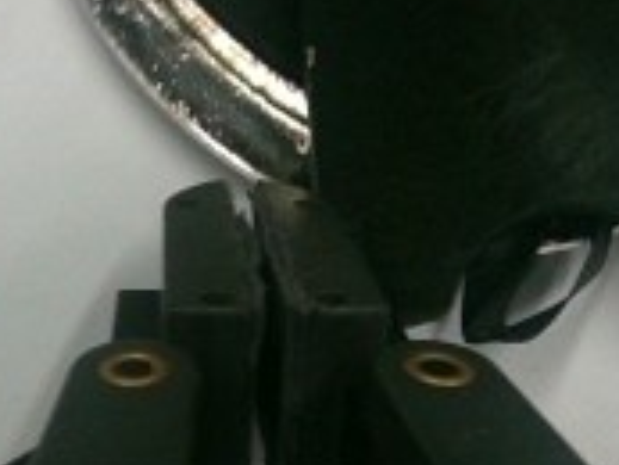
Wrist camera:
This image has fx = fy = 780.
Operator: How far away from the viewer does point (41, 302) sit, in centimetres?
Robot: 10.8 cm.
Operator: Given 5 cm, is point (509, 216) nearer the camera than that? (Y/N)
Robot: N.
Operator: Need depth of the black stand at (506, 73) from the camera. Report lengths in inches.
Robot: 4.3 in.
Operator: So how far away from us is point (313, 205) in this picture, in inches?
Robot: 3.8 in.
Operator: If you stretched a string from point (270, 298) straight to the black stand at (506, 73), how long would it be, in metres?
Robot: 0.048 m.
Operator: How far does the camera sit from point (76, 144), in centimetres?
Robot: 12.2 cm.
